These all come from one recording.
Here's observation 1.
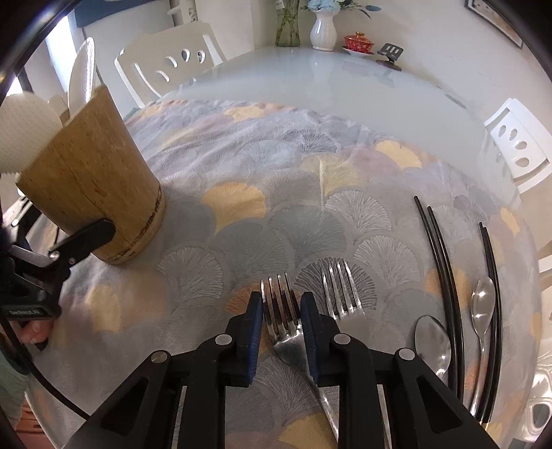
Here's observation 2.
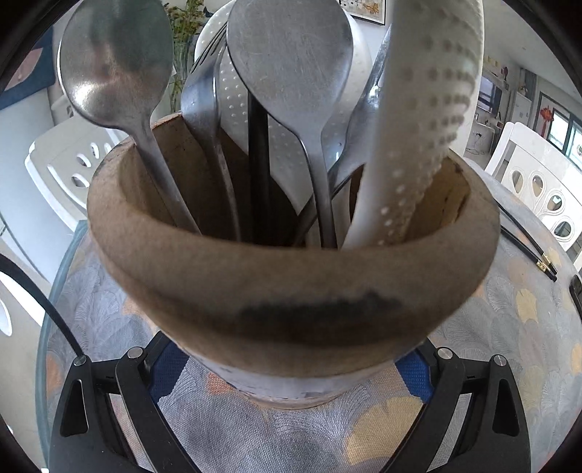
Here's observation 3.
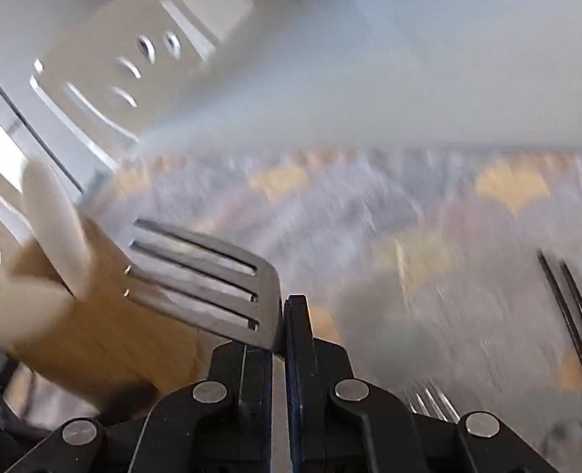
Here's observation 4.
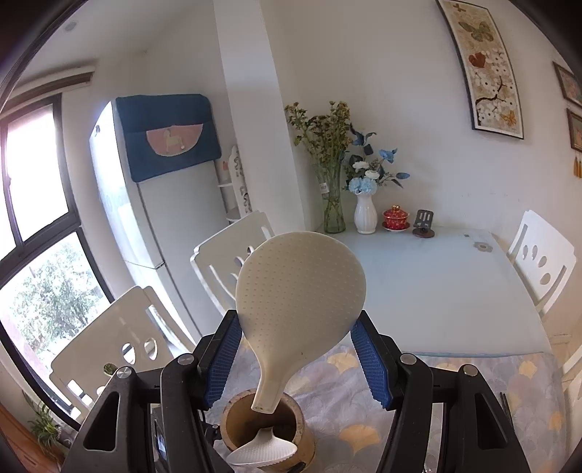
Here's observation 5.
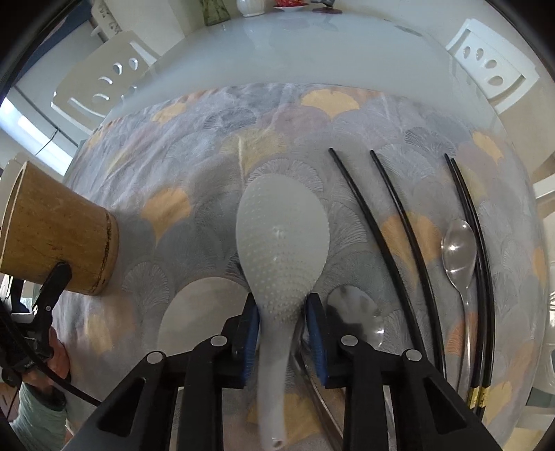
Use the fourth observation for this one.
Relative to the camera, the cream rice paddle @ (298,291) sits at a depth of 113 mm.
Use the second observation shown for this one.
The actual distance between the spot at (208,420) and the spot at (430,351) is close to 115 mm.
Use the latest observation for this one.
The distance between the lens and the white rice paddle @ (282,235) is 118 mm.
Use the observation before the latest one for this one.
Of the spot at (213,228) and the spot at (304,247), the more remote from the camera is the spot at (213,228).
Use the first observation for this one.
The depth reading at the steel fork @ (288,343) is 119 mm.
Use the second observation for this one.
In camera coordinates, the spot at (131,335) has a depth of 121 mm.
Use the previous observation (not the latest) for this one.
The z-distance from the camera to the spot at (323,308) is 111 mm.
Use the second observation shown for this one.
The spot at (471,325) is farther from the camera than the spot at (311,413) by 26 mm.
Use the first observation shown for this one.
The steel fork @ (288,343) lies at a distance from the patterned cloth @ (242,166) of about 154 mm.
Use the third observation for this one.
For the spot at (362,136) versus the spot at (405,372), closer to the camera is the spot at (405,372).
